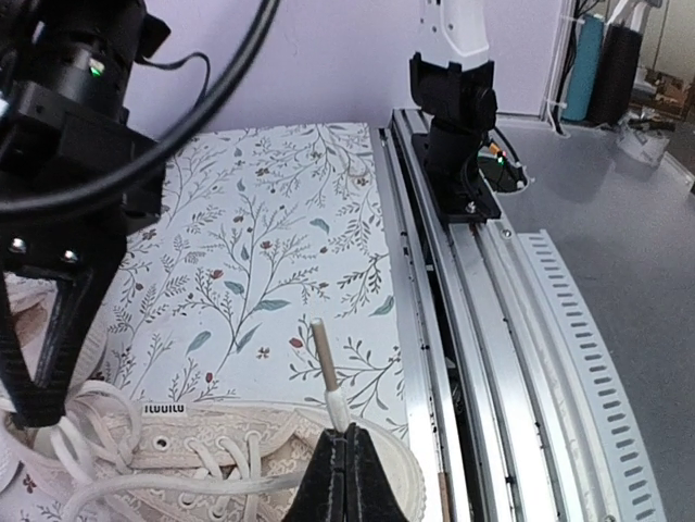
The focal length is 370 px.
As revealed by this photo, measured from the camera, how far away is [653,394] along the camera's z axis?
0.209 metres

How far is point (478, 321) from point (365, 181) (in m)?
0.221

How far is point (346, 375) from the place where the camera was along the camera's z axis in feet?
0.821

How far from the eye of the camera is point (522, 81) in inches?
21.59

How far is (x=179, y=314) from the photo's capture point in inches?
11.47

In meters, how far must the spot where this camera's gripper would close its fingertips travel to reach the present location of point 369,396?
0.152

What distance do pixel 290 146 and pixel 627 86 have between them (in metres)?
0.651

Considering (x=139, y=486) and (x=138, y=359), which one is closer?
(x=139, y=486)

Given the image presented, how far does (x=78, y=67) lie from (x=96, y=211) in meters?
0.064

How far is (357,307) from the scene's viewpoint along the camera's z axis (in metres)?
0.295

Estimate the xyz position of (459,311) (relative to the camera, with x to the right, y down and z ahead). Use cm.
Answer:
(9.4, 4.5, 28.8)

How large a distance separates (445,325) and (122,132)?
10.60 inches

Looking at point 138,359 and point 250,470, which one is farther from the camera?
point 138,359

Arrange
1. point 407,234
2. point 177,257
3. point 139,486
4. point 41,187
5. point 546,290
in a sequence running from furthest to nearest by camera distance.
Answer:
1. point 407,234
2. point 177,257
3. point 546,290
4. point 139,486
5. point 41,187

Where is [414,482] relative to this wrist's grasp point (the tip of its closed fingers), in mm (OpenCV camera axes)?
(33, 57, 60)

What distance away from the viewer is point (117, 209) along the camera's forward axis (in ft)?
0.366

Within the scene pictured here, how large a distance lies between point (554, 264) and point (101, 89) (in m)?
0.371

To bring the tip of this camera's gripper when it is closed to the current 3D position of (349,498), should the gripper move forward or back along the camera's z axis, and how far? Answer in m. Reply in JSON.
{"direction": "back", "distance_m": 0.030}

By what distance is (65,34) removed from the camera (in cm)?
11.0

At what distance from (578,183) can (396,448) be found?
1.434 ft

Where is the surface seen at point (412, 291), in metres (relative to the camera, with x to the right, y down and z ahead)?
(0.060, 0.032, 0.324)

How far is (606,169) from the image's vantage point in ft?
1.517

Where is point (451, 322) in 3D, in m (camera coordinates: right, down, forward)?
(0.087, 0.054, 0.289)

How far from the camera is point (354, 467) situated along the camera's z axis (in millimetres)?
72

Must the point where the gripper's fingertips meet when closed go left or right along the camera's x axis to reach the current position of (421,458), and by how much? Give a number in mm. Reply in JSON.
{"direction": "right", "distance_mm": 48}

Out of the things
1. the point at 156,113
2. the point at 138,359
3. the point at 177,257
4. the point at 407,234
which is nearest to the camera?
the point at 138,359
